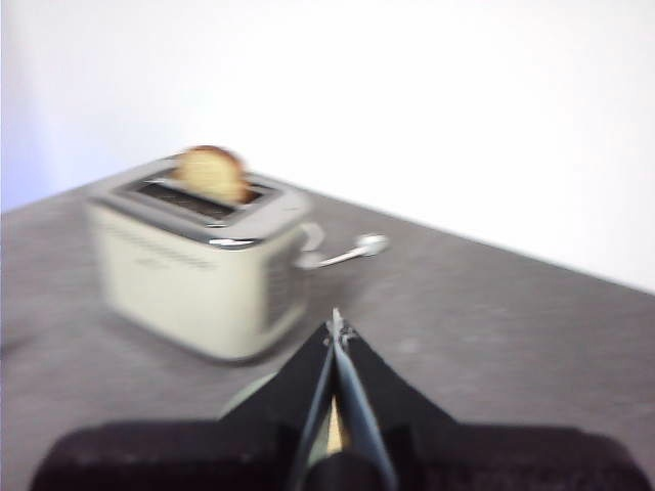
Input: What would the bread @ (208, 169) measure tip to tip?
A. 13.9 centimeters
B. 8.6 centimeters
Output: B
